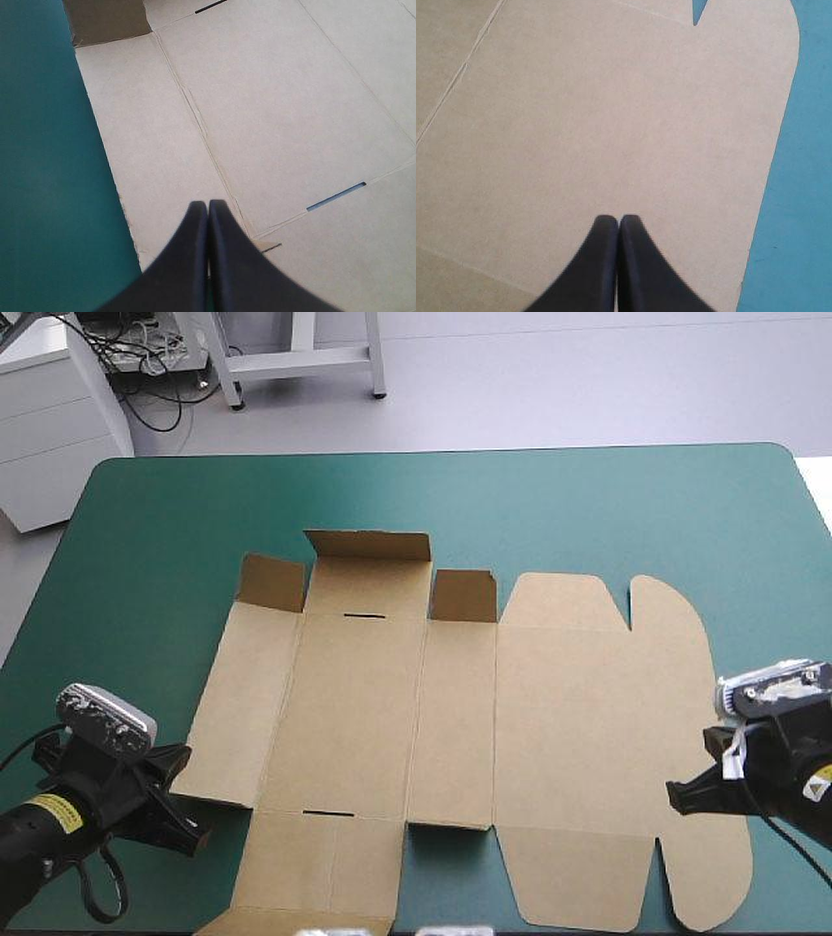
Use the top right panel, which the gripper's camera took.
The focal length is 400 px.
Estimate how far the rounded lid panel near <598, 100> lies from the spot at <474, 137> in the physical scene. Spell it out.
one hundred ten millimetres

What depth does the camera see the rounded lid panel near <598, 100> at? Spell it out.
three hundred fifty-four millimetres

How far are the spot at <800, 15> and the spot at <416, 264> from each other? Spell it out.
four hundred three millimetres

